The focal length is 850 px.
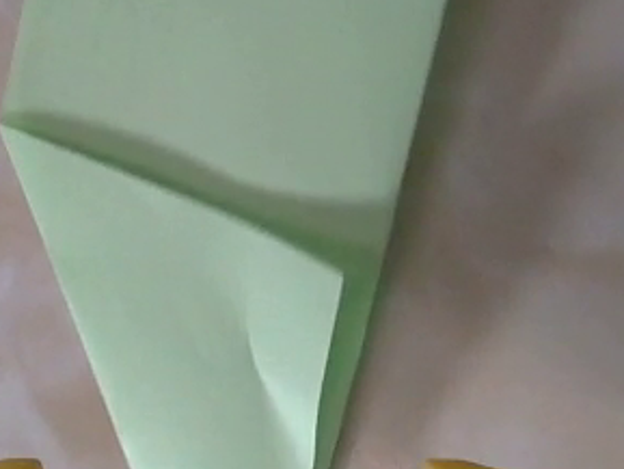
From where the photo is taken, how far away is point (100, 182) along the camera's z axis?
0.175 meters

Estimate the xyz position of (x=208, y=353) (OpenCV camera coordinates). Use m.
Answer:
(-0.020, 0.023, 0.164)

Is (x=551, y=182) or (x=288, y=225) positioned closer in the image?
(x=551, y=182)

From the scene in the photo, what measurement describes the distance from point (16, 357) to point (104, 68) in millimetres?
70

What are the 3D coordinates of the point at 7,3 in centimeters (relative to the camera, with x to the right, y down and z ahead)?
(-6.9, -5.3, 18.5)

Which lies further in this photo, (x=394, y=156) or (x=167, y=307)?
(x=167, y=307)

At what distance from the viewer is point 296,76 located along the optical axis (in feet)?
0.495

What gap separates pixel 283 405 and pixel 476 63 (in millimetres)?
69

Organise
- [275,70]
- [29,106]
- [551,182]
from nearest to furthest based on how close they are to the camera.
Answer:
[551,182] < [275,70] < [29,106]

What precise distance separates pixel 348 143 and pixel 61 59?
0.071 m

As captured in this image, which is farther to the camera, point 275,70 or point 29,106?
point 29,106

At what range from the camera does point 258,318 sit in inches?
6.22

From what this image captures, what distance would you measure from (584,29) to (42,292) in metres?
0.123

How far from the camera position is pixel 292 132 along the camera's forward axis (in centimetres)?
15.2

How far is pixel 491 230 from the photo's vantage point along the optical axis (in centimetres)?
13.7

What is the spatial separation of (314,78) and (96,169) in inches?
2.14

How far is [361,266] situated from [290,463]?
0.039 m

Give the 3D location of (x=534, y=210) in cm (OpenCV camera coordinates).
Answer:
(3.4, -0.4, 13.3)

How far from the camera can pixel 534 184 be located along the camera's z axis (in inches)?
5.22

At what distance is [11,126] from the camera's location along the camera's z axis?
0.613ft

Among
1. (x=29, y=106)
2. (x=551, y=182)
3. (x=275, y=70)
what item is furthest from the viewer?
(x=29, y=106)

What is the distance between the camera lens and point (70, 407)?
0.601 feet

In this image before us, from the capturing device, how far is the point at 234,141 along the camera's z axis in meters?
0.158
